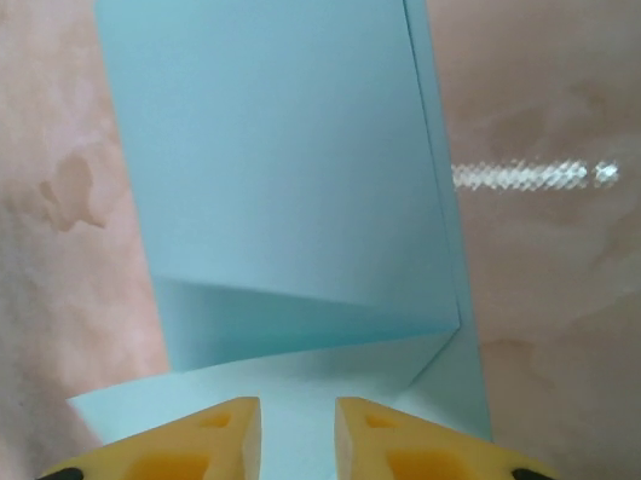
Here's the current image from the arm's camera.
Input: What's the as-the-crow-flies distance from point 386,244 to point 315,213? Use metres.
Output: 0.019 m
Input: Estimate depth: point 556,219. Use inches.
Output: 3.3 in
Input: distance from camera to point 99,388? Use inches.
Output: 7.2 in
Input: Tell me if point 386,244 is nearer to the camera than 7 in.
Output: yes
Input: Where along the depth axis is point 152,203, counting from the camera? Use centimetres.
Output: 14.4 cm
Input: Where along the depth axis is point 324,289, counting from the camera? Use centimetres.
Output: 11.3 cm
